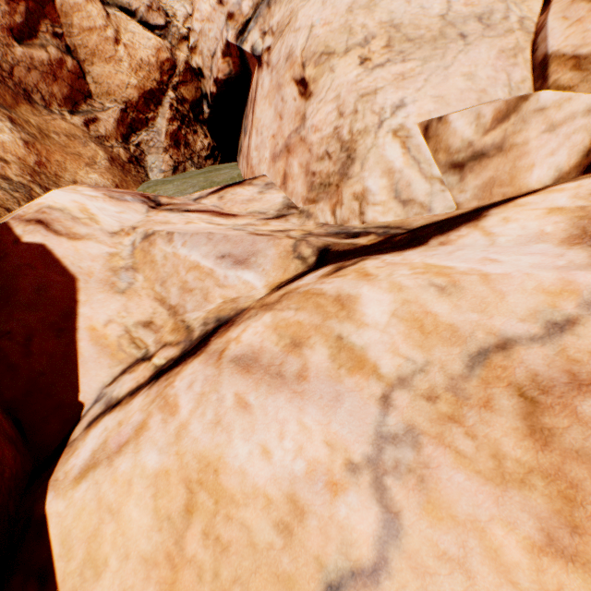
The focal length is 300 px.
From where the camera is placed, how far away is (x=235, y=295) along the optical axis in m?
4.96

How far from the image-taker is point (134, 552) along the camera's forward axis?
7.78 ft

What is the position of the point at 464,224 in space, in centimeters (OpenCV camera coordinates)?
(219, -92, 384)

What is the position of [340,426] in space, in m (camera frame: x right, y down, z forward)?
(0.37, 1.08, 2.45)

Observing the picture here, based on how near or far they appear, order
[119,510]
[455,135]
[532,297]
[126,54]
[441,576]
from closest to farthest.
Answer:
[441,576]
[532,297]
[119,510]
[455,135]
[126,54]

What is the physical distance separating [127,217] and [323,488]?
299 inches

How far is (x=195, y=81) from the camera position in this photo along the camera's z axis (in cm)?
1457

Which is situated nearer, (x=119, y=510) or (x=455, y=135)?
(x=119, y=510)

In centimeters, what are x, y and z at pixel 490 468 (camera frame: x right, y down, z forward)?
(131, 116, 198)

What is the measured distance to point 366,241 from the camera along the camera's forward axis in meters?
4.77

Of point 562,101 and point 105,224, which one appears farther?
point 105,224

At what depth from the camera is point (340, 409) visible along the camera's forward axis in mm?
2527

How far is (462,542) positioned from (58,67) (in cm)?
1642

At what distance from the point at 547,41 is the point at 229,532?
891cm

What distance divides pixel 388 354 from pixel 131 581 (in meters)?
2.70

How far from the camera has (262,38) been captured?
993 cm

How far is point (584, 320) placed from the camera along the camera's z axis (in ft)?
6.97

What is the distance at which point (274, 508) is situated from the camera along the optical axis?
2248 millimetres

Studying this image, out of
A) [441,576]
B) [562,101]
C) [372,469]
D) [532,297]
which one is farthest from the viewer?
[562,101]

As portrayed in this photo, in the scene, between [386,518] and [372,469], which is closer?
[386,518]

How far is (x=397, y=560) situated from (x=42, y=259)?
699 cm

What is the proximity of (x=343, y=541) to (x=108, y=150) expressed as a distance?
50.6ft

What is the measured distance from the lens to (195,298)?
17.3 ft
